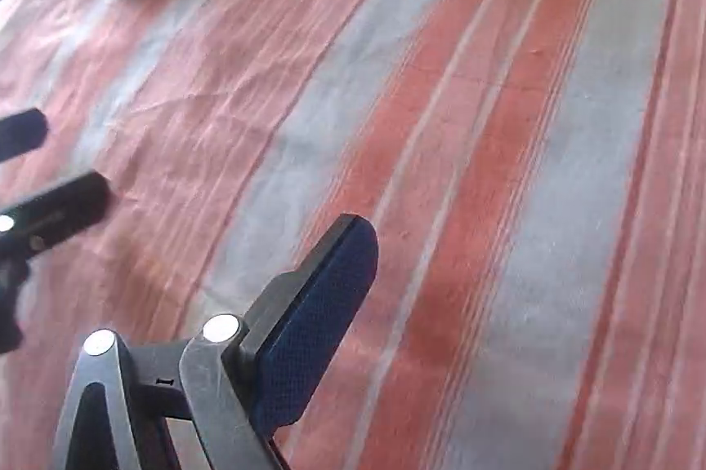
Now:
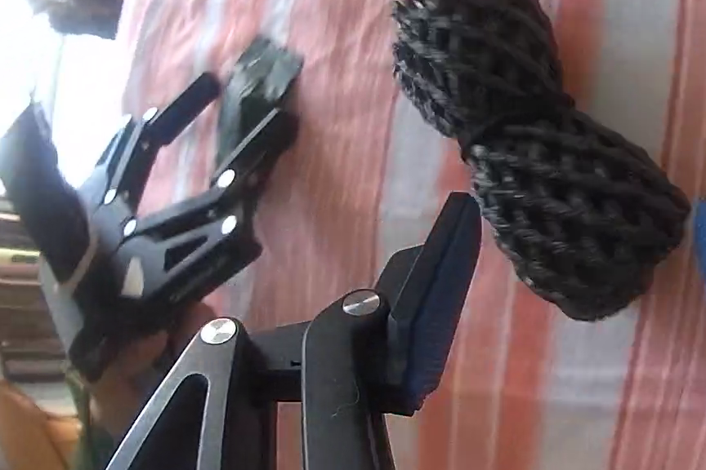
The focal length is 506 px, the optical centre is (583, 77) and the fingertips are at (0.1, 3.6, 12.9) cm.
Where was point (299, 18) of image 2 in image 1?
[178, 47]
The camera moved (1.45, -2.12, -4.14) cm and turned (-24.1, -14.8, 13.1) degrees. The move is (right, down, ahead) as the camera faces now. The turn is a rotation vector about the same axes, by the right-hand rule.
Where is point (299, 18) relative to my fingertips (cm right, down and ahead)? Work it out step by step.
In image 1: (178, 47)
Lens distortion: too large to triangulate
Depth ≈ 22.1 cm
Right of the camera ≈ -14.1 cm
Down from the camera ≈ -2.9 cm
Offset = (right, down, depth) - fingertips = (-14.1, -2.9, 22.1) - (0.1, 3.6, 12.9) = (-14.2, -6.5, 9.2) cm
If I closed now, would that point be between the fingertips? no
